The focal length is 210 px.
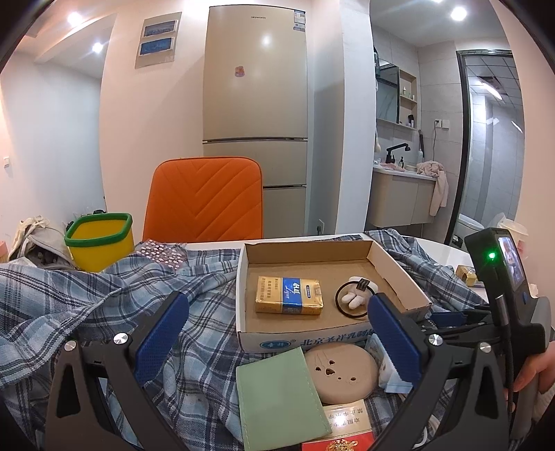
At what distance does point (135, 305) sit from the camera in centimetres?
20.7

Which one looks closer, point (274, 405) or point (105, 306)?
point (274, 405)

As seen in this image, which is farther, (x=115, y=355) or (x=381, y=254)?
(x=381, y=254)

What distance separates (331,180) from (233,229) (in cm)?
101.1

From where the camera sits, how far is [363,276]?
0.338m

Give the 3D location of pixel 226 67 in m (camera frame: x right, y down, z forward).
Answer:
(-0.237, -0.781, 0.776)

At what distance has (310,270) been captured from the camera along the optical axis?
1.157 feet

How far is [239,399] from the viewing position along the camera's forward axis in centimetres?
14.5

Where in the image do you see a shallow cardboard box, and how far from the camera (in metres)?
[389,266], 0.316 metres

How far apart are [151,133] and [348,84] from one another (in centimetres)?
134.8

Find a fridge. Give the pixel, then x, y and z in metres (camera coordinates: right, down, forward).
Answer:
[255, 96], at (-0.100, -0.642, 0.870)

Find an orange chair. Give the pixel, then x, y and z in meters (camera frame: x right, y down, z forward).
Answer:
[204,201], at (-0.181, -0.075, 0.514)

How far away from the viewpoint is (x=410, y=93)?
1.431 m

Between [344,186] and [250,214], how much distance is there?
925 mm

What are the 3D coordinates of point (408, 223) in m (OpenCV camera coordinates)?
(1.079, -0.067, 1.498)

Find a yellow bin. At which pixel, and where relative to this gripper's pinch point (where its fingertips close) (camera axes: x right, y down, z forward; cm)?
[100, 243], offset (-28.5, -1.6, 12.9)

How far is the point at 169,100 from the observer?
1.153m

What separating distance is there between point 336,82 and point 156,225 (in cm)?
127.5

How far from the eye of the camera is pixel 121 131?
1139 millimetres

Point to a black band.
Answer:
[353, 298]

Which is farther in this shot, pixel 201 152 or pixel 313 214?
pixel 313 214

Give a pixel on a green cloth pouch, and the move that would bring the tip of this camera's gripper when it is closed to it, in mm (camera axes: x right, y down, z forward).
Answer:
(278, 396), offset (2, 105, 11)

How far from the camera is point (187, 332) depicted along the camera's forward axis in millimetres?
215
